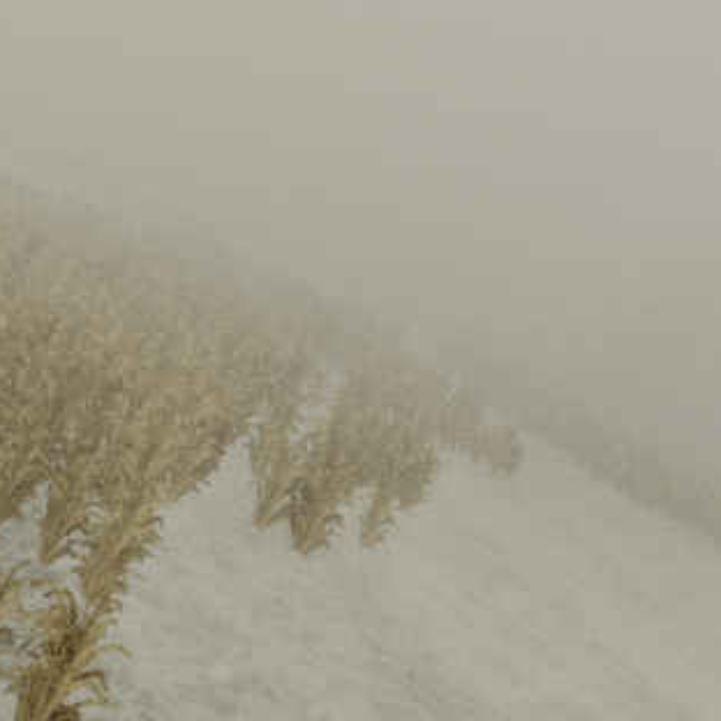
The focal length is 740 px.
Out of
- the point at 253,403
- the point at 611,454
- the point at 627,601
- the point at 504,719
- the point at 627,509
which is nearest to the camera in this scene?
the point at 504,719

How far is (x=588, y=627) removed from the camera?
50.4 feet

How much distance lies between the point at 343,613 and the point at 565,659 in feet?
15.0

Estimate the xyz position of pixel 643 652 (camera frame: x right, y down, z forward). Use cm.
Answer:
(553, 568, 1543)

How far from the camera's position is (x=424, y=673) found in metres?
10.8

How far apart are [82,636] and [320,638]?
17.0ft

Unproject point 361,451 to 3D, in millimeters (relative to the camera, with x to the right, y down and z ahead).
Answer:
(-12, 1869, 15813)

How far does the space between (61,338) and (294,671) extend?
652 cm

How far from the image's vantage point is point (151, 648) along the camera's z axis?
27.5ft

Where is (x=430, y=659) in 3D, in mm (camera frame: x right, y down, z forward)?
(991, 4297, 11235)

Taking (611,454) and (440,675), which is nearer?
(440,675)

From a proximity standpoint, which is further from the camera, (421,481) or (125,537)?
(421,481)

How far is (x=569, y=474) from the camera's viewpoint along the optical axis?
30009 millimetres

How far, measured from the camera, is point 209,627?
365 inches

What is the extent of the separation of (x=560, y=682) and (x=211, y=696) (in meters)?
6.65

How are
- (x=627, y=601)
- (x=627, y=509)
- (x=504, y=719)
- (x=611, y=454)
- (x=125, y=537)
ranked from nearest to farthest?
(x=125, y=537) < (x=504, y=719) < (x=627, y=601) < (x=627, y=509) < (x=611, y=454)

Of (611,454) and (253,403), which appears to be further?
(611,454)

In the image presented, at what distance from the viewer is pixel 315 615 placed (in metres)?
10.8

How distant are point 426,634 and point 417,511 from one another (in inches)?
211

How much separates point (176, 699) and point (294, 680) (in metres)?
1.74
